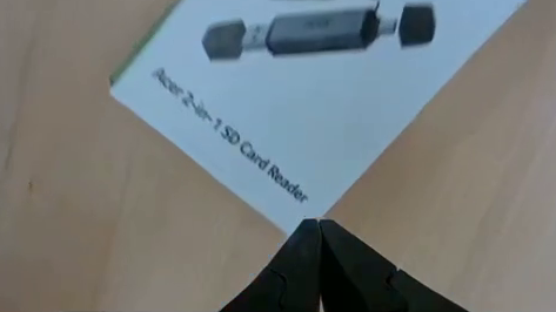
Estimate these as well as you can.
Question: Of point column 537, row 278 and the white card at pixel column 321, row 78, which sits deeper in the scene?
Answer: Comparing the white card at pixel column 321, row 78 and point column 537, row 278, the more distant object is point column 537, row 278.

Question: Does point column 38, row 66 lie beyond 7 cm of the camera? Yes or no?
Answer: yes

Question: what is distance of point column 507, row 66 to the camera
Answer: Measured from the camera, point column 507, row 66 is 14.6 cm away.

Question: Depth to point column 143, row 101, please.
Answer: Point column 143, row 101 is at a depth of 12.5 cm.

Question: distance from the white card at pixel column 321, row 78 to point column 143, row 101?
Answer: A string stretched from the white card at pixel column 321, row 78 to point column 143, row 101 would measure 5.9 cm.

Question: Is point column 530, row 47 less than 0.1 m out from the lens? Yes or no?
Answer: no

